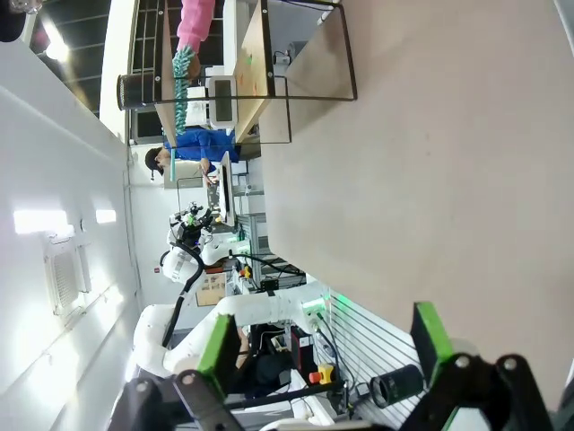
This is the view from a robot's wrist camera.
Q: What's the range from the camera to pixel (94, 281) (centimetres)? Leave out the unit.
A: 358.5
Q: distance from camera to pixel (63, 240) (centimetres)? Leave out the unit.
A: 289.3
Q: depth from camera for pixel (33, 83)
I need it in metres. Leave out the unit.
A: 2.131
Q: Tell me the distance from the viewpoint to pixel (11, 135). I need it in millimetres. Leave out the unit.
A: 1907
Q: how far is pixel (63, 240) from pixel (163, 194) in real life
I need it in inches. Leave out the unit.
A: 88.9
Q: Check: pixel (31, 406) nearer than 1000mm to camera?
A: No.
